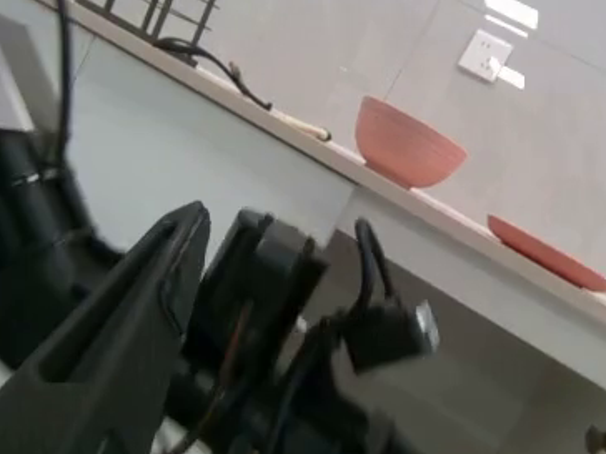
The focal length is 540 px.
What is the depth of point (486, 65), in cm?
114.3
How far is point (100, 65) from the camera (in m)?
0.66
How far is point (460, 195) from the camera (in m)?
1.16
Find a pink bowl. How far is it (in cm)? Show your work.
Pixel: (408, 152)
Edge pixels: (357, 125), (450, 174)
Apparent size = √((450 − 357)² + (174 − 125)²) = 105 px
Real size ≈ 12.6 cm
Depth = focal length × real size / apparent size = 540 × 12.6 / 105 = 64.8 cm
